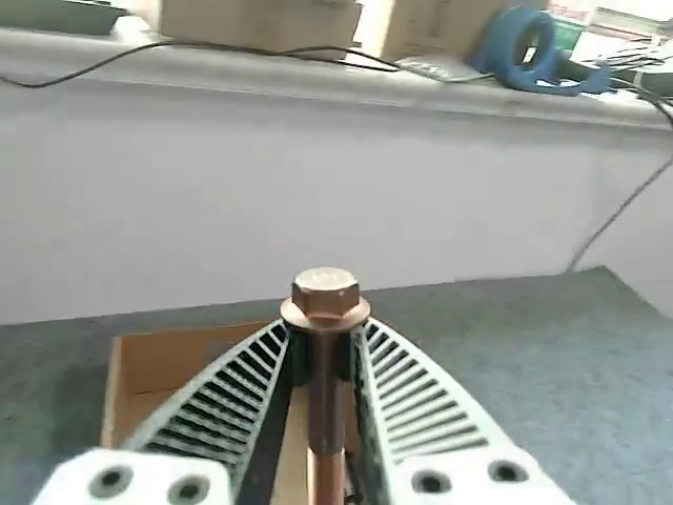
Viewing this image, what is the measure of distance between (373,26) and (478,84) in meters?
0.120

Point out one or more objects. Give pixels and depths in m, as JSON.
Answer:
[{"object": "box", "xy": [147, 363], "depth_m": 0.375}, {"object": "bolt", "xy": [323, 411], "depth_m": 0.125}]

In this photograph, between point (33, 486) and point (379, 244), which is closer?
point (33, 486)

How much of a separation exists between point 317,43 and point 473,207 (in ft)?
0.948

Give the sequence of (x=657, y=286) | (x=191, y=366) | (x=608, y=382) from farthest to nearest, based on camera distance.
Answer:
(x=657, y=286), (x=608, y=382), (x=191, y=366)

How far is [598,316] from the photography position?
0.662m

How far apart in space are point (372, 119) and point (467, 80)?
3.92 inches

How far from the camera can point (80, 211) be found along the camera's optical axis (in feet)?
1.318

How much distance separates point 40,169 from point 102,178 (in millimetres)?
44

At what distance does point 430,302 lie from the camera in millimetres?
614

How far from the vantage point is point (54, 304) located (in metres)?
0.440

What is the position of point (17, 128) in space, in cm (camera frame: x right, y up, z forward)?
(-23.3, 8.8, 35.6)

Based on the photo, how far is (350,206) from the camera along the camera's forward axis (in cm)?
51.1

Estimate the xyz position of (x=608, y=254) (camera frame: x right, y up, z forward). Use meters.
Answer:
(0.436, -0.013, 0.745)

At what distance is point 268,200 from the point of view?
0.466 meters

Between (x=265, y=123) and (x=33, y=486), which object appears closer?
(x=33, y=486)

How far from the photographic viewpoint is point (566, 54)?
0.562 m

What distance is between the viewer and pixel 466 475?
0.070 m
